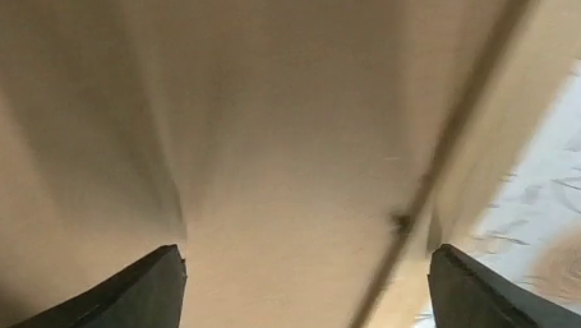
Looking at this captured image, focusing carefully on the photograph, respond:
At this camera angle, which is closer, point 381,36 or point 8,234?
point 381,36

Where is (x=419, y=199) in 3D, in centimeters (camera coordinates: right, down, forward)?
(3.6, 1.0, 15.4)

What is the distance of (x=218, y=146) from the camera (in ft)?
0.480

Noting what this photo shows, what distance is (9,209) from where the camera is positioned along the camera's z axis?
0.537ft

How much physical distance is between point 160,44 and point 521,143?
3.63 inches

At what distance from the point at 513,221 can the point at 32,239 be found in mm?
148

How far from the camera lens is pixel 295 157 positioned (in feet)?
0.482

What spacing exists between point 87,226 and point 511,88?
125mm

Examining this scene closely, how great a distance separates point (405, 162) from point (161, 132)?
64 mm

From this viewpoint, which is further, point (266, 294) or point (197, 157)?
point (266, 294)

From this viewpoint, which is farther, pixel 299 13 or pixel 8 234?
pixel 8 234

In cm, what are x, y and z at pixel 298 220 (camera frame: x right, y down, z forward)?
(0.2, 1.6, 16.1)

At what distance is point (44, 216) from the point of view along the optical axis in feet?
0.541

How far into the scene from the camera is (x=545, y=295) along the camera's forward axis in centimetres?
19.0

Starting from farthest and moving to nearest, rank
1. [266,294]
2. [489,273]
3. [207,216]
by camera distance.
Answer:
[266,294] > [207,216] > [489,273]

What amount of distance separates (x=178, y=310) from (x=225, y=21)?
0.247 feet

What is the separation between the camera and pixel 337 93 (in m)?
0.134

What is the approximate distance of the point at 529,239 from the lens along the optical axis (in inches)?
6.74

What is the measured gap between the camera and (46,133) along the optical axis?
0.146 metres

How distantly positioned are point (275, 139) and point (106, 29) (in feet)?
0.156

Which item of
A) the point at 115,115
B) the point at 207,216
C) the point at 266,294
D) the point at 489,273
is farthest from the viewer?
the point at 266,294

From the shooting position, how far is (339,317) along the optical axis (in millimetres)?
189

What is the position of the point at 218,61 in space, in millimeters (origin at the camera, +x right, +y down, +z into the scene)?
(-17, -24, 131)
